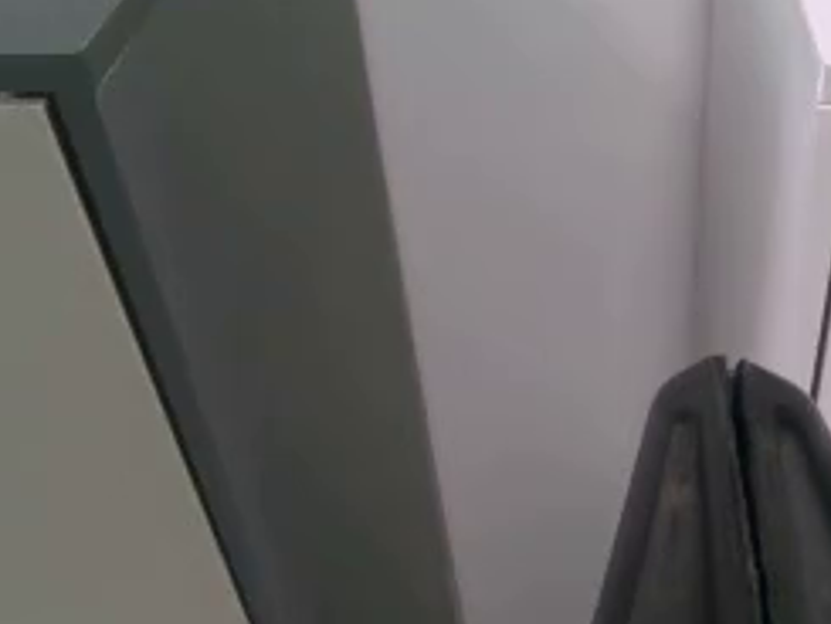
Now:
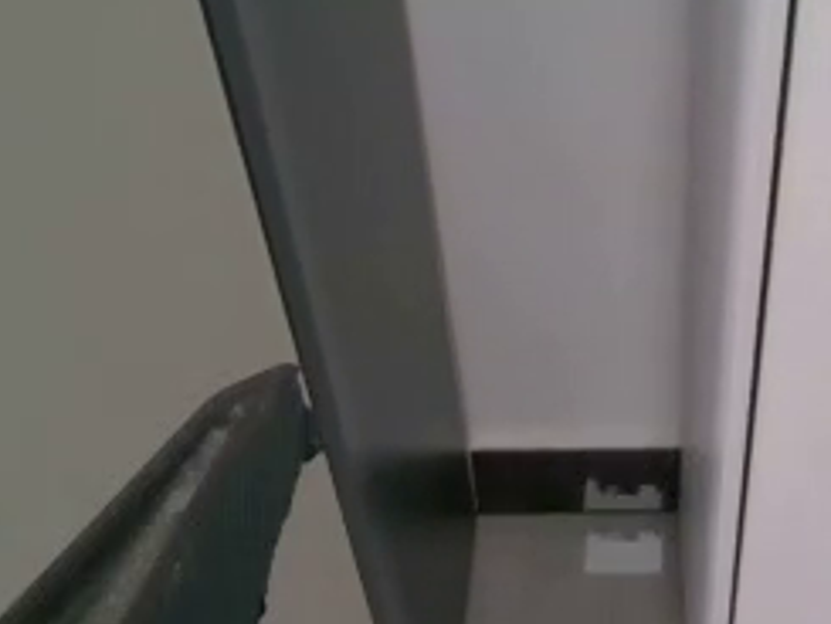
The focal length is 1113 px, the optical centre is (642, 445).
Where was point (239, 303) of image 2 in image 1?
out of view
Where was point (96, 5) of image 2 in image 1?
[174, 563]
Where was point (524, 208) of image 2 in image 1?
[536, 490]
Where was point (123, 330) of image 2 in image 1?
out of view
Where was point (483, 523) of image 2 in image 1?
out of view
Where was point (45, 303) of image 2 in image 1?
out of view
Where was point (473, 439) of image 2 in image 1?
out of view
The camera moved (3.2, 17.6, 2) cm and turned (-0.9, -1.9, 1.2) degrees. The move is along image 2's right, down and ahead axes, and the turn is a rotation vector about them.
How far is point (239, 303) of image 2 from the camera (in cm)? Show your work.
Match in image 1: out of view, so can't triangulate
Estimated depth ~ 43.5 cm
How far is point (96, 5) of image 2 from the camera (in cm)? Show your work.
Match in image 1: (174, 563)
Lens distortion: small
With the camera's turn undone = (174, 563) rotated by (0.9, 1.9, -1.2) degrees = (220, 553)
Disparity in y = 553 - 5 = 548 px
Pixels from centre = 553 - 445 = 108 px
Depth = (focal length * move down - pixels from centre * move ahead) / disparity = (1113 * 17.6 - 108 * 2) / 548 = (19588.8 - 216) / 548 = 19372.8 / 548 = 35.4 cm
